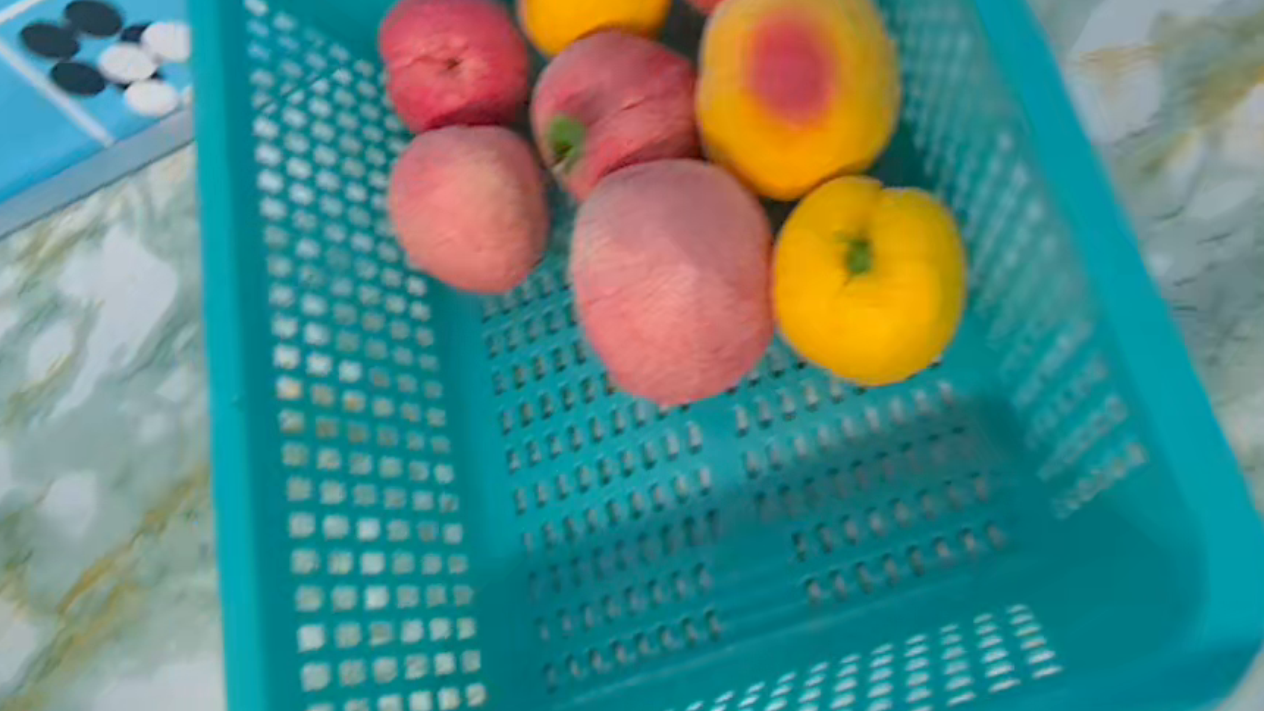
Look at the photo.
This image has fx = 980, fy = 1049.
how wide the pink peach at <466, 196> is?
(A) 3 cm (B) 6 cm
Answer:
(B)
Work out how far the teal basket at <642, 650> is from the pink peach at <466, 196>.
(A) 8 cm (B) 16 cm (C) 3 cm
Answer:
(B)
